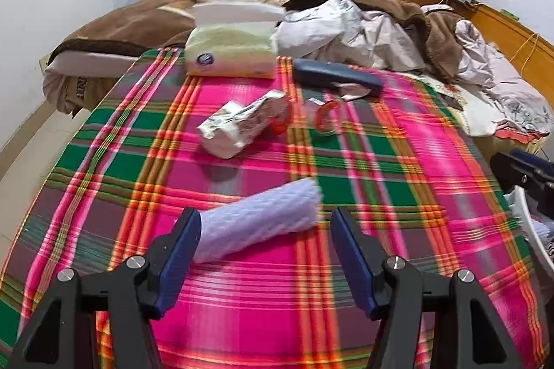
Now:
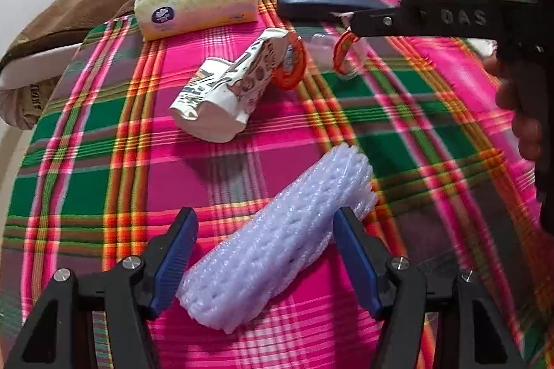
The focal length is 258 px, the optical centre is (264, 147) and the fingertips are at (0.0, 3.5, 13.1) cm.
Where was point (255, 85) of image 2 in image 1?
[255, 126]
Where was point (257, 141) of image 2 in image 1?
[247, 162]
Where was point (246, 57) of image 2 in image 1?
[252, 106]
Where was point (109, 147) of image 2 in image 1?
[149, 143]
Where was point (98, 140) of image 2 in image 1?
[141, 136]
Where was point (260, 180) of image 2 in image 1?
[243, 186]
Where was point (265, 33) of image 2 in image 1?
[269, 93]
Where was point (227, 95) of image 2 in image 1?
[233, 128]
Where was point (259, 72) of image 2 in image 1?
[259, 118]
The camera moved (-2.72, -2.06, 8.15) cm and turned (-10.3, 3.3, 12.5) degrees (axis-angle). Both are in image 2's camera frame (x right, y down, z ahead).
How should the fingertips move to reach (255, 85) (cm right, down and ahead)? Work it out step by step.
In image 1: (255, 126)
Lens distortion: small
Corrected for the turn = (255, 126) rotated by (10.3, -3.3, -12.5) degrees = (230, 82)
Parallax in x = 230 - 255 = -25 px
Pixels from centre = 230 - 264 = -34 px
Depth = (focal length · move right - pixels from centre · move ahead) / parallax = (258 · (-2.72) - (-34) · 8.15) / (-25) = (-701.76 - (-277.1)) / (-25) = -424.66 / (-25) = 17.0 cm
Right of the camera = (x - centre x) · depth / focal length = (255 - 264) · 17.0 / 258 = -0.6 cm
Down from the camera = (y - centre y) · depth / focal length = (85 - 147) · 17.0 / 258 = -4.1 cm
Offset = (right, down, depth) - fingertips = (-0.6, -4.1, 17.0) - (0.0, 3.5, 13.1) = (-0.6, -7.6, 3.9) cm
Would the fingertips close on that exact spot? no
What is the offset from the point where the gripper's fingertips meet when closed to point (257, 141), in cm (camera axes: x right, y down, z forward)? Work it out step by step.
In image 1: (247, 162)
Lens distortion: small
Corrected for the turn = (247, 162) rotated by (10.3, -3.3, -12.5) degrees = (231, 121)
Parallax in x = 231 - 257 = -26 px
Pixels from centre = 231 - 264 = -33 px
Depth = (focal length · move right - pixels from centre · move ahead) / parallax = (258 · (-2.72) - (-33) · 8.15) / (-26) = (-701.76 - (-268.95)) / (-26) = -432.81 / (-26) = 16.6 cm
Right of the camera = (x - centre x) · depth / focal length = (257 - 264) · 16.6 / 258 = -0.5 cm
Down from the camera = (y - centre y) · depth / focal length = (141 - 147) · 16.6 / 258 = -0.4 cm
Offset = (right, down, depth) - fingertips = (-0.5, -0.4, 16.6) - (0.0, 3.5, 13.1) = (-0.5, -3.9, 3.5) cm
Would the fingertips close on that exact spot? no
